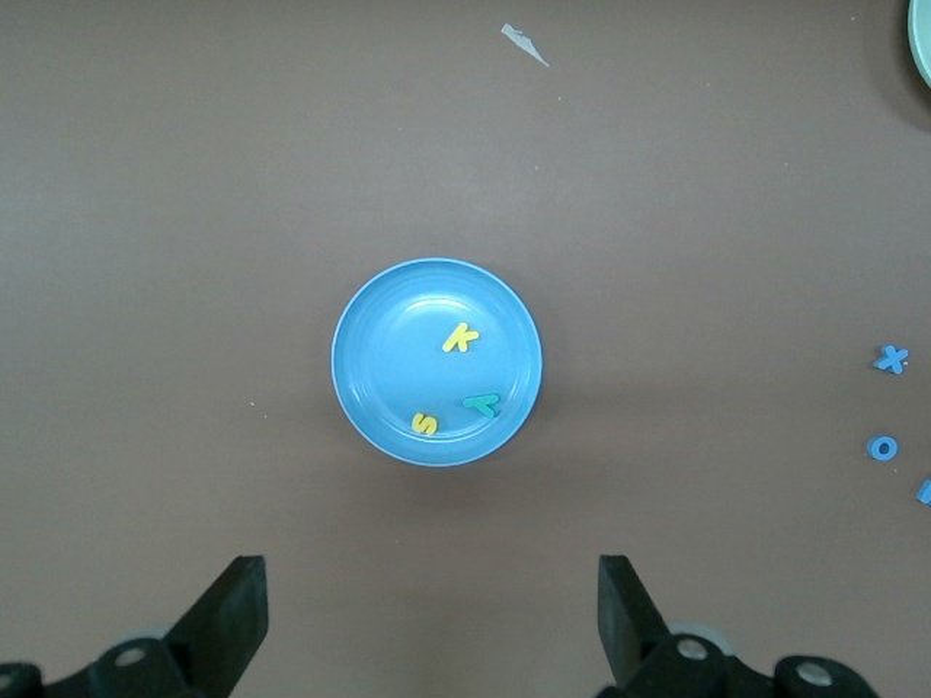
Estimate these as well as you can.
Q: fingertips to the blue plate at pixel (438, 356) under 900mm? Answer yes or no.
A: yes
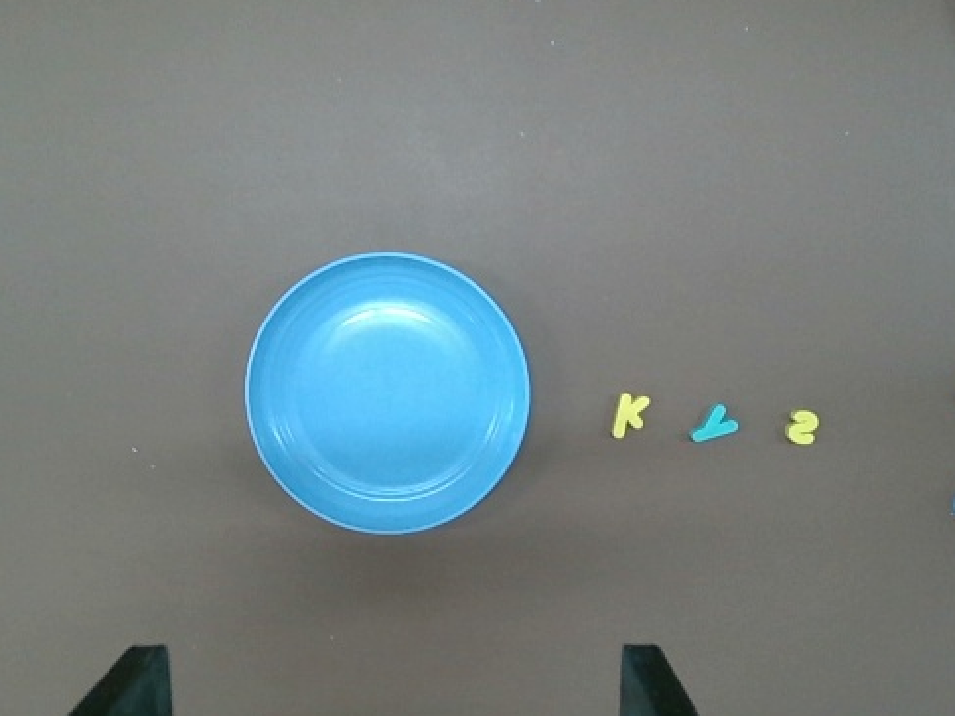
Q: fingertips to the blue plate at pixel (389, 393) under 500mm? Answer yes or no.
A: yes
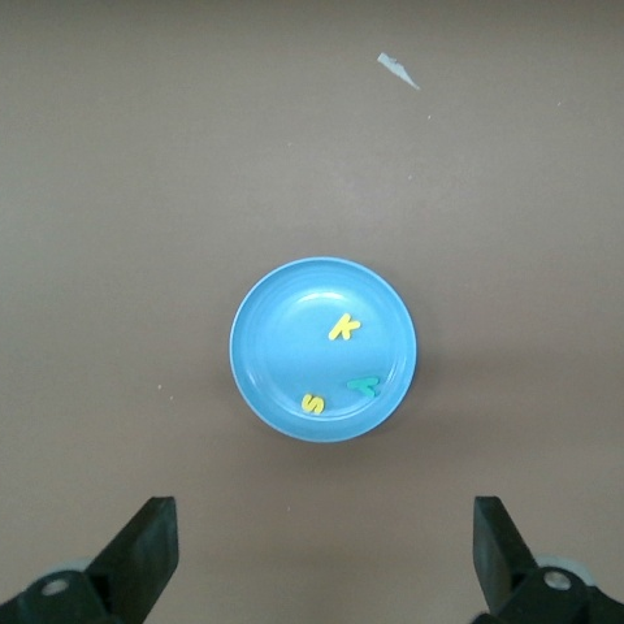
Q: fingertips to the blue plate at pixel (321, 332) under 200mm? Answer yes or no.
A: no
